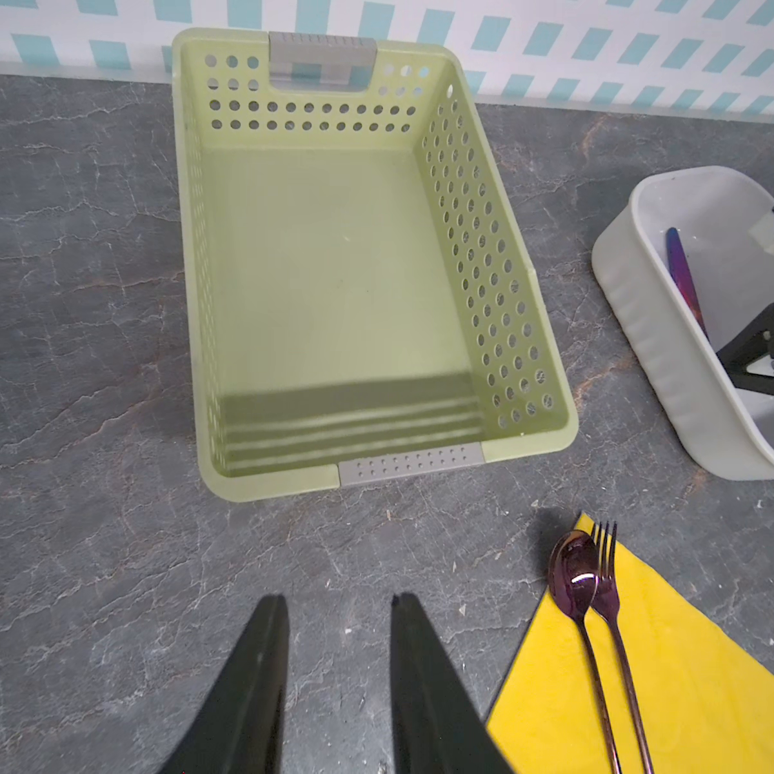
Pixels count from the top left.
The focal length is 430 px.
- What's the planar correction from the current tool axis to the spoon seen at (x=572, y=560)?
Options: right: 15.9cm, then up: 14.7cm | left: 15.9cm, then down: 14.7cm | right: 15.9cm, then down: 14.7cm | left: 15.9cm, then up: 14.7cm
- right: 15.9cm, then down: 14.7cm
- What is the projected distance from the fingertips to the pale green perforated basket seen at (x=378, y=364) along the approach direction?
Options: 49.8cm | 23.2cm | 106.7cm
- 23.2cm
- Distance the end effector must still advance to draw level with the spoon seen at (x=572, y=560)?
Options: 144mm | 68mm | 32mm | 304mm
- 144mm
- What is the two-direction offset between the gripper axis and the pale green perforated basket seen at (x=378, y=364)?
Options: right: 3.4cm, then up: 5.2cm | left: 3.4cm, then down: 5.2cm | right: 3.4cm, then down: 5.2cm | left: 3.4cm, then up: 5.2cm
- right: 3.4cm, then down: 5.2cm
